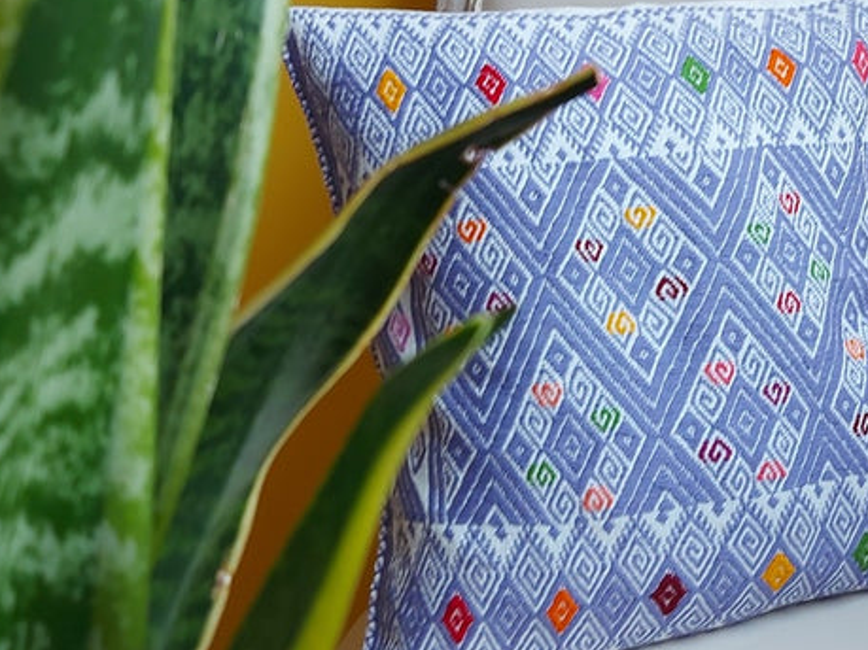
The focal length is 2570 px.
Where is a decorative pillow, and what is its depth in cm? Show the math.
Pixel: (640, 329)
Opposite edges: (626, 8), (645, 643)
Span in the image = sqrt((645 - 626)^2 + (643 - 8)^2) = 635 px
Physical span ≈ 38.9 cm
Distance = focal length * physical span / span in the image = 2570 * 38.9 / 635 = 157.4 cm
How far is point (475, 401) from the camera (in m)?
1.541
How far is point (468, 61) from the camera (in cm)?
162.1
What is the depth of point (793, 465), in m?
1.566
